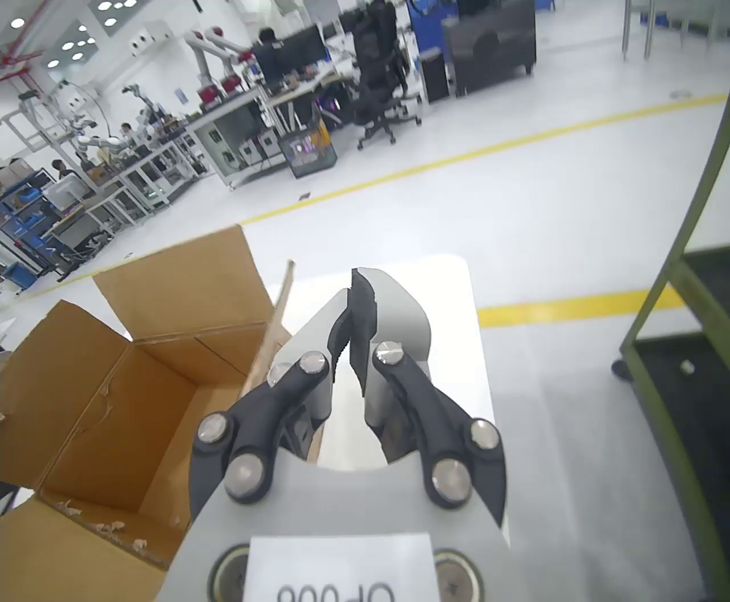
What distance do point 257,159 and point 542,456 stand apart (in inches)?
149.15

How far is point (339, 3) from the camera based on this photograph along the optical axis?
4528 mm

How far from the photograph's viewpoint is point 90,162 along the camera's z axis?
162.98 inches

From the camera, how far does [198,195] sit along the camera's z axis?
4114mm

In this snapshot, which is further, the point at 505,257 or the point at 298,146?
the point at 298,146

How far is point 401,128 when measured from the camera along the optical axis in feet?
9.473

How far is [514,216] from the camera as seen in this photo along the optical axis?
1430 mm

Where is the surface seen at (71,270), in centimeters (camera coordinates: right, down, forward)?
(-466.8, -41.9, 416.1)

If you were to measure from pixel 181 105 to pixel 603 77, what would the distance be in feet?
21.663

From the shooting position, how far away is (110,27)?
445.4cm

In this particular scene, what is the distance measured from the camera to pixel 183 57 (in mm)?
4748

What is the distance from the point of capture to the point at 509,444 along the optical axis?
30.95 inches

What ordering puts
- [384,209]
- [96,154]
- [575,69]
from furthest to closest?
[96,154] → [575,69] → [384,209]

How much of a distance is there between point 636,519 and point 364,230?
5.722 feet

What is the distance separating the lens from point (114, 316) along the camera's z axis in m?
2.396

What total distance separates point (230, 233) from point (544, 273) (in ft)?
4.131

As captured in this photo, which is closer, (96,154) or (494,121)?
(494,121)

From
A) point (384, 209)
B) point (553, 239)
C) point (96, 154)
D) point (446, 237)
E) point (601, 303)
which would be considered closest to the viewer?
point (601, 303)

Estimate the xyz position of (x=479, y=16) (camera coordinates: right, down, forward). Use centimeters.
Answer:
(122.2, -277.7, 244.1)

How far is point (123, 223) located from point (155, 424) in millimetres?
5707

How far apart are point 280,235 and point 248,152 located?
70.12 inches

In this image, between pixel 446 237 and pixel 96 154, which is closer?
pixel 446 237

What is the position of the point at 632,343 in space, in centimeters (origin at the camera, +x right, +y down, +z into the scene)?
(77.6, 13.4, 71.2)
